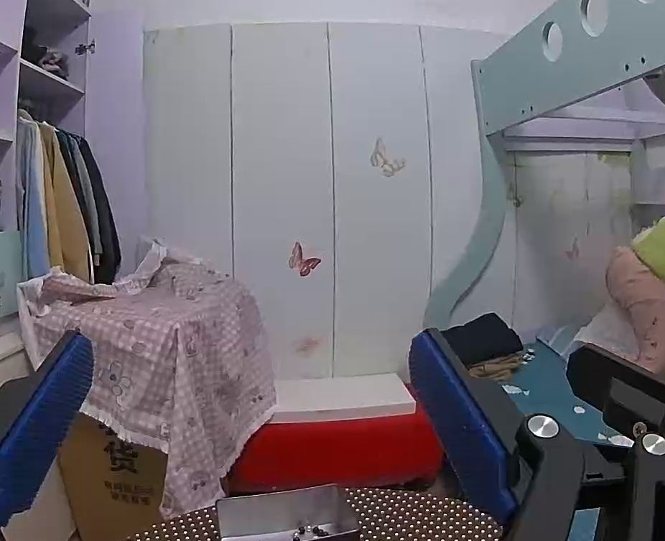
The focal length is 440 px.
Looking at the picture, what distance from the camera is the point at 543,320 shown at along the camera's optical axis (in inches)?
73.03

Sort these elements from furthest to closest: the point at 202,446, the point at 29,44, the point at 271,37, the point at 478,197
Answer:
the point at 478,197
the point at 271,37
the point at 29,44
the point at 202,446

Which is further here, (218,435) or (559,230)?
(559,230)

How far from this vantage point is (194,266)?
1.55 metres

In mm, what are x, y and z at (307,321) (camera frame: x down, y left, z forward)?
(205, 99, 1783)

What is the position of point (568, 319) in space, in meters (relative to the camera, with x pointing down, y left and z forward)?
(0.253, -1.107, 1.861)

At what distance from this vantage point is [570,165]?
1768mm

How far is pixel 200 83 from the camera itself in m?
1.62

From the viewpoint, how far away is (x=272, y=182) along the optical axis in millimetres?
1695

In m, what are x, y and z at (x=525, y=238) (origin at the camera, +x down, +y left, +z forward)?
(-0.113, -0.842, 1.800)

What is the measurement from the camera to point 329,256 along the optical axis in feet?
5.76

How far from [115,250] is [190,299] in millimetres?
494

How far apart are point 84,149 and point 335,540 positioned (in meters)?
1.53

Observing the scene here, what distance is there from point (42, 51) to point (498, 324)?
77.95 inches

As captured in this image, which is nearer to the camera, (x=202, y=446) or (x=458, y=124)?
(x=202, y=446)

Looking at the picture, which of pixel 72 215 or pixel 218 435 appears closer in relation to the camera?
pixel 218 435

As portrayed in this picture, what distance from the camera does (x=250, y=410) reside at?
56.21 inches

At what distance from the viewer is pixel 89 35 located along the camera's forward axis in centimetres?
144.3

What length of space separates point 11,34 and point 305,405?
162.0 centimetres

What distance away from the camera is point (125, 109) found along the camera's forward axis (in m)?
1.53

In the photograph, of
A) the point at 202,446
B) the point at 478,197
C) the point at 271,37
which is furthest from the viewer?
the point at 478,197

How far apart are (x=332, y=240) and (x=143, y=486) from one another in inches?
44.23

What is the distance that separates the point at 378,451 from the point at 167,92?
160.9 centimetres
